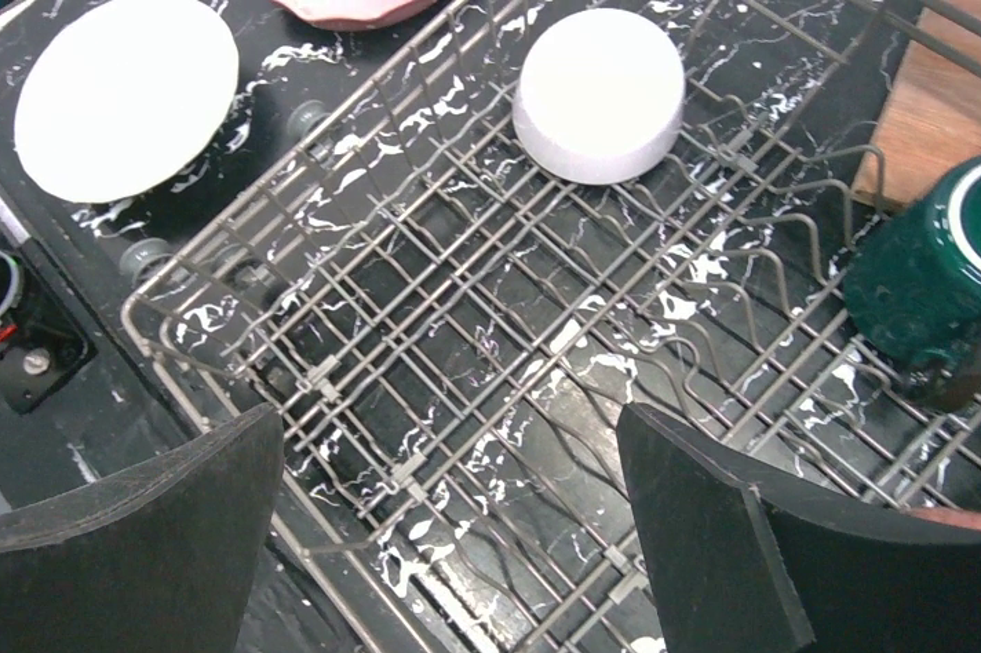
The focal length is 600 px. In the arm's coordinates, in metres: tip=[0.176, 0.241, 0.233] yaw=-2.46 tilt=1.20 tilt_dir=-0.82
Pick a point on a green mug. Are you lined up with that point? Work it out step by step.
Green mug: at (943, 278)
Spot straight below the gripper: (518, 483)
Error right in the image ≈ 0.203 m
Error up in the image ≈ 0.079 m
Image right, in the arm's axes = (cos(yaw), sin(yaw)) = (cos(-2.46), sin(-2.46)) = (-0.777, -0.630)
Image up, in the arm's axes = (-sin(yaw), cos(yaw)) = (0.630, -0.777)
Move = error right × image right + error up × image up = 0.203 × (-0.777, -0.630) + 0.079 × (0.630, -0.777) = (-0.108, -0.189) m
Goal = tip + move = (0.176, 0.241) + (-0.108, -0.189) = (0.068, 0.052) m
Distance to move = √((-0.108)² + (-0.189)²) = 0.218 m
Lined up (within 0.02 m)? 0.218 ≥ 0.02, so no
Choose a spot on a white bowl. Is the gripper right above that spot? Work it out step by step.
White bowl: at (602, 76)
Spot straight below the gripper: (518, 483)
Error right in the image ≈ 0.063 m
Error up in the image ≈ 0.224 m
Image right, in the arm's axes = (cos(yaw), sin(yaw)) = (cos(-2.46), sin(-2.46)) = (-0.777, -0.630)
Image up, in the arm's axes = (-sin(yaw), cos(yaw)) = (0.630, -0.777)
Move = error right × image right + error up × image up = 0.063 × (-0.777, -0.630) + 0.224 × (0.630, -0.777) = (0.092, -0.214) m
Goal = tip + move = (0.176, 0.241) + (0.092, -0.214) = (0.268, 0.027) m
Distance to move = √(0.092² + (-0.214)²) = 0.233 m
Lined up (within 0.02 m)? 0.233 ≥ 0.02, so no
